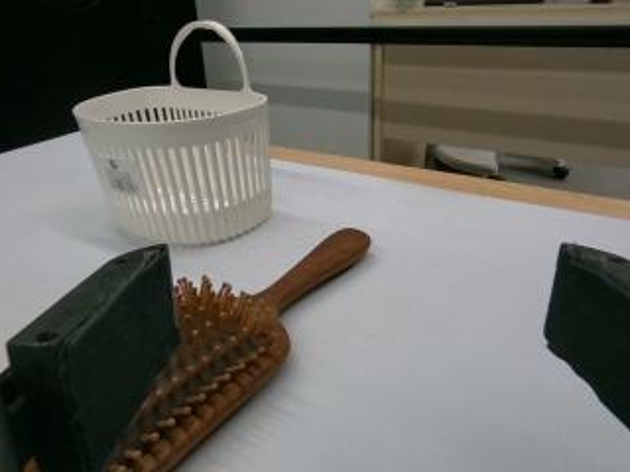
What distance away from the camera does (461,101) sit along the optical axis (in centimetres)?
136.9

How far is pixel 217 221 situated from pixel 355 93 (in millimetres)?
1297

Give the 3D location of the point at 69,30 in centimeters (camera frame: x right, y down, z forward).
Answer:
(-64.3, -54.1, 113.0)

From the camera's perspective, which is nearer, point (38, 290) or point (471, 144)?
point (38, 290)

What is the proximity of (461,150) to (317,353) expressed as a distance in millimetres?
1940

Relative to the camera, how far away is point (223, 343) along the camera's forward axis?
0.21 meters

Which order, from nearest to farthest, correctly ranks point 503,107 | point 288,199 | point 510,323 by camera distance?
point 510,323, point 288,199, point 503,107

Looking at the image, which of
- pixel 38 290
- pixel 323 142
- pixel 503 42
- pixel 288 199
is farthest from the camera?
pixel 323 142

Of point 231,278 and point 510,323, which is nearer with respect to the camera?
point 510,323

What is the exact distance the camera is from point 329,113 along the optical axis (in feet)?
5.27

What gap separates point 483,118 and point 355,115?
0.44 metres

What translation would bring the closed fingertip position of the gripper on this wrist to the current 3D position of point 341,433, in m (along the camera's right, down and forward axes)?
(0.001, 0.082, 0.079)

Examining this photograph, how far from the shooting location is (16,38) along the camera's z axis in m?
1.00

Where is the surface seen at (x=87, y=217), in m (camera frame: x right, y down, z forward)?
(-0.211, -0.017, 0.401)

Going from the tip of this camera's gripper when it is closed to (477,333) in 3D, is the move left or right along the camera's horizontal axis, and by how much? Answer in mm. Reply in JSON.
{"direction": "right", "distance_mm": 81}

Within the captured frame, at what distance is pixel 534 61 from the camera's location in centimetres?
120.2

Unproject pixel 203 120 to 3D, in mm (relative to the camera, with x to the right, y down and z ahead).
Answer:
(-75, -78, 292)

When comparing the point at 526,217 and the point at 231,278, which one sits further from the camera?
the point at 526,217

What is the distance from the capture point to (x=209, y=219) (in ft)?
1.08

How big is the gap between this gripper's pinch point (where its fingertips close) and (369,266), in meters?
0.20

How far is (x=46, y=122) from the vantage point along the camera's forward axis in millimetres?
1082

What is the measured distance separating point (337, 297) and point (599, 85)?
49.13 inches

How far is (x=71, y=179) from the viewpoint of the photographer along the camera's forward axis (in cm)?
48.9

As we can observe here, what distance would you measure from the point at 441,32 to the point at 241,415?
1057 millimetres

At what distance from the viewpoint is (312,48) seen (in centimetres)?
152.0

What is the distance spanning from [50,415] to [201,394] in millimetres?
128

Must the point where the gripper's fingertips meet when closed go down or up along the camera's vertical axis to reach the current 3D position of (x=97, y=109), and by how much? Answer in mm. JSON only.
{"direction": "up", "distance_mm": 116}
